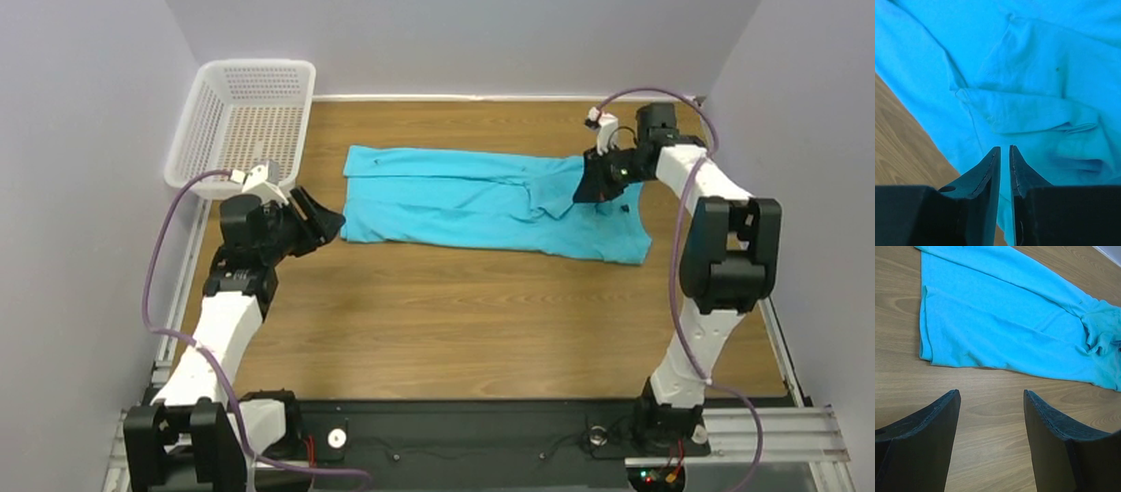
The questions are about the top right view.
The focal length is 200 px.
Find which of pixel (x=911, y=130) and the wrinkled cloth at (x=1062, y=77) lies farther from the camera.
pixel (x=911, y=130)
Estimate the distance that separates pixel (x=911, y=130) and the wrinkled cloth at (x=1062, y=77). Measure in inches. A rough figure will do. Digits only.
8
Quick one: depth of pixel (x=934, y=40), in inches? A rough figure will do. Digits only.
9
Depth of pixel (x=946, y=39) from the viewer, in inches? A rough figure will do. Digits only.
9
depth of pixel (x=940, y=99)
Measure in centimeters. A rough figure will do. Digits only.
24
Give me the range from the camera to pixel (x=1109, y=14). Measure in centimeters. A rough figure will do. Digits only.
16
